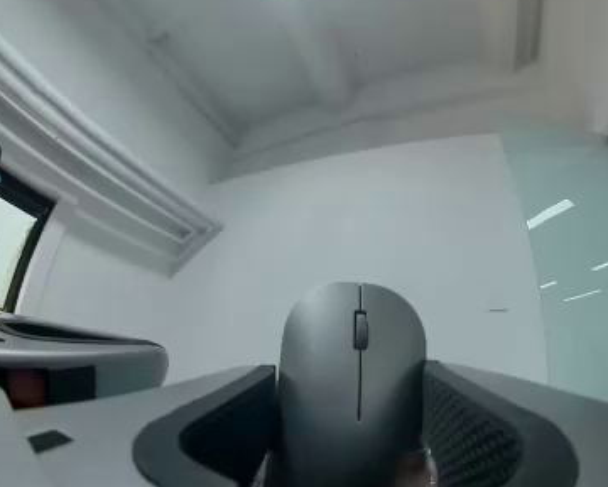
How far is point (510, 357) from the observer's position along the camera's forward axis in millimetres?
812

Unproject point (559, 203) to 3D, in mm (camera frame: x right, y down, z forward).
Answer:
(1294, -207, 909)

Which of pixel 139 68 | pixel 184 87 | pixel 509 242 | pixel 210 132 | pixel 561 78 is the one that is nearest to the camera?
pixel 509 242

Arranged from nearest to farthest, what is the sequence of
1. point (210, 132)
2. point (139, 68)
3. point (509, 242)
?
1. point (509, 242)
2. point (139, 68)
3. point (210, 132)

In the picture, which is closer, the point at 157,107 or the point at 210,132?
the point at 157,107

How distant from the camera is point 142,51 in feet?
5.719

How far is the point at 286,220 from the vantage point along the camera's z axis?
1.675 m

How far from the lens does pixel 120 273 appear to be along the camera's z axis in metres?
1.650

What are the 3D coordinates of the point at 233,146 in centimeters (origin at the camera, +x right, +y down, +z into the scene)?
(-74.8, -100.5, 257.5)

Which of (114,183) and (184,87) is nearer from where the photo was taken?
(114,183)

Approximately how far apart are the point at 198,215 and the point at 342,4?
195.0 cm

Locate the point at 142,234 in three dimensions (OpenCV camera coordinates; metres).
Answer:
(-1.202, -0.066, 1.789)

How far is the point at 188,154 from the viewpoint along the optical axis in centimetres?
217.6

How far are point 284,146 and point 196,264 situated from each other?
4.156ft

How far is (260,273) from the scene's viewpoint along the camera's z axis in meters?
1.599

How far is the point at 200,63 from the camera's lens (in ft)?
6.618

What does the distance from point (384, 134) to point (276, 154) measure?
97.4 cm

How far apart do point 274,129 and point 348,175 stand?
1199 millimetres

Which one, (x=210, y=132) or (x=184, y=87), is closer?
(x=184, y=87)

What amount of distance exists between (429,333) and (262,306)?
36.74 inches

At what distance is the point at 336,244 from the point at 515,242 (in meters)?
0.945

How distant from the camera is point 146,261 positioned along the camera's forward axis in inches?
71.80

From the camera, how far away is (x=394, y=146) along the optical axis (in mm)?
1527
